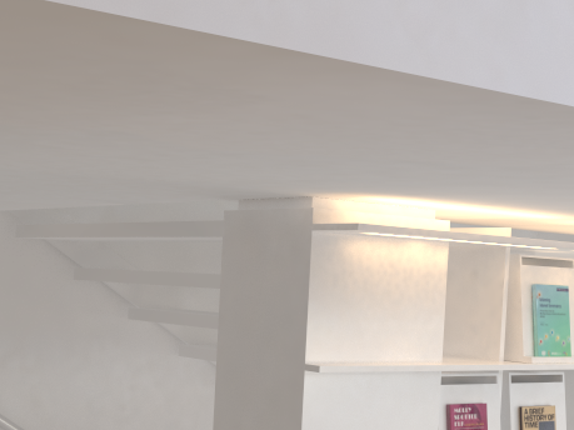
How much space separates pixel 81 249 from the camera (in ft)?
15.3

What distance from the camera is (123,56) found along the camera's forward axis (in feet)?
3.44

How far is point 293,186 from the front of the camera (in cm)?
242

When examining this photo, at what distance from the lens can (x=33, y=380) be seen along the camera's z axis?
4553mm

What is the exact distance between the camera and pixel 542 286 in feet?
10.4

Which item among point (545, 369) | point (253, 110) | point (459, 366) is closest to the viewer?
point (253, 110)

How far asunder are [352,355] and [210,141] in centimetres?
115

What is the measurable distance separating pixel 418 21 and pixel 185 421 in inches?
164

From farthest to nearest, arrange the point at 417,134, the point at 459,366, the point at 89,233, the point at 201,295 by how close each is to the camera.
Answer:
the point at 201,295
the point at 89,233
the point at 459,366
the point at 417,134

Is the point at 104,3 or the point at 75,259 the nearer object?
the point at 104,3

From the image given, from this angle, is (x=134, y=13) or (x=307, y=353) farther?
(x=307, y=353)

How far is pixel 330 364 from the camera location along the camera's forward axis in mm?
2636

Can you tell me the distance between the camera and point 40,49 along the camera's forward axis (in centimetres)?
102

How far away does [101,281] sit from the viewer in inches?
188

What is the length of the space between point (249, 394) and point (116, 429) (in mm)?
2222

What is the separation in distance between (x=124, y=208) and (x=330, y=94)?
3.68 meters

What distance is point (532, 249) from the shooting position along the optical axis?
3.19m

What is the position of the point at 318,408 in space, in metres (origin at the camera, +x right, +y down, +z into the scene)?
(0.07, 0.46, 2.63)

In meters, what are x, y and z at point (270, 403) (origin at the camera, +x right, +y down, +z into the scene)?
(-0.04, 0.46, 2.69)

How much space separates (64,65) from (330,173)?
104cm

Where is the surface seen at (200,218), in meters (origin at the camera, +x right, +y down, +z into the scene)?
(-0.40, 0.01, 5.09)

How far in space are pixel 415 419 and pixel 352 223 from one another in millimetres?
547

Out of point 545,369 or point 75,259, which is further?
point 75,259
